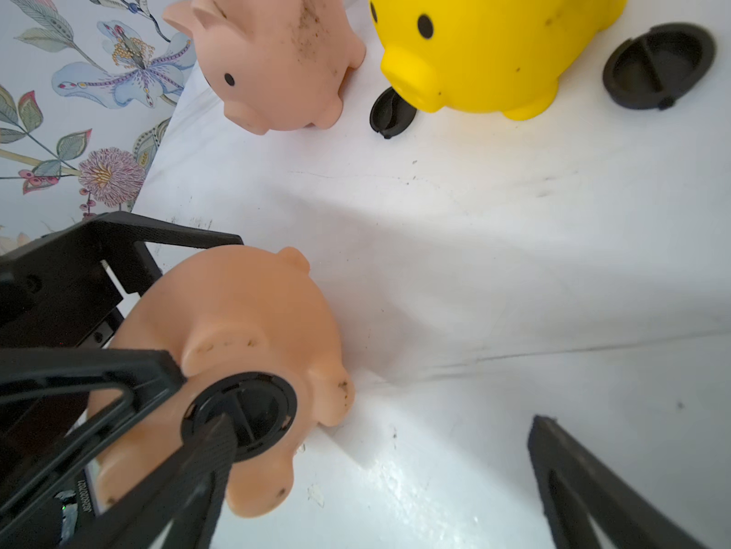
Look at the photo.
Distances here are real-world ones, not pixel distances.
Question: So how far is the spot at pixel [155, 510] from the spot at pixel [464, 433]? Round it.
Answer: 12cm

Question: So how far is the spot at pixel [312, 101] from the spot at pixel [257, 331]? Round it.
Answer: 17cm

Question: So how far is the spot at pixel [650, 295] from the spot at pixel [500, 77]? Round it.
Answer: 10cm

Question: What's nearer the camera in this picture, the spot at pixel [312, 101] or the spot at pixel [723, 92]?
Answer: the spot at pixel [723, 92]

